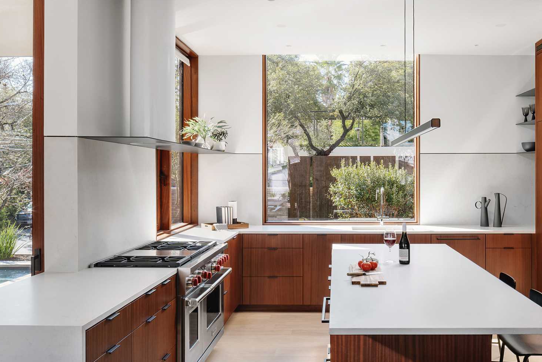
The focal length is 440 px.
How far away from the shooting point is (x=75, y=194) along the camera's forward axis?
2762 millimetres

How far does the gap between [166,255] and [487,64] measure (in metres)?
4.25

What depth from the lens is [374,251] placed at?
3.47 meters

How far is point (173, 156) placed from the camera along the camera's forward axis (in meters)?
4.74

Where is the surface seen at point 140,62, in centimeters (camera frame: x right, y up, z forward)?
(-94, 85, 319)

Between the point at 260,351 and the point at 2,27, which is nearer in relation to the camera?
the point at 2,27

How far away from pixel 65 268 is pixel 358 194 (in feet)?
11.3

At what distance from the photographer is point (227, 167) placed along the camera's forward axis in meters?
5.32

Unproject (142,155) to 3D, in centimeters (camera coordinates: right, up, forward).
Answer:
(-107, 21, 375)

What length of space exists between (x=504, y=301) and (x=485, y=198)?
3179 millimetres

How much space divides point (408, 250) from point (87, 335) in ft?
6.69

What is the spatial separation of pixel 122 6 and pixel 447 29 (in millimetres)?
2930

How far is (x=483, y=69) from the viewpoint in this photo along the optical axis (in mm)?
5051

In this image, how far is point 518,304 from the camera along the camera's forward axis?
202cm

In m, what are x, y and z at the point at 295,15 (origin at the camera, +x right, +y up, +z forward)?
(0.22, 1.47, 3.84)

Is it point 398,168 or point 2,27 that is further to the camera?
point 398,168

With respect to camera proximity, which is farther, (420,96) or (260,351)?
(420,96)

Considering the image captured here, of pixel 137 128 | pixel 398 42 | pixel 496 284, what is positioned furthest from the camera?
pixel 398 42

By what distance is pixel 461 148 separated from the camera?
5103 mm

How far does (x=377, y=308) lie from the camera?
1993 mm

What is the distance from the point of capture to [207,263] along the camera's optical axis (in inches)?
131

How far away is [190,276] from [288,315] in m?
2.01

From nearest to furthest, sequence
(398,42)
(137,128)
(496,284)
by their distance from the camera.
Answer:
1. (496,284)
2. (137,128)
3. (398,42)
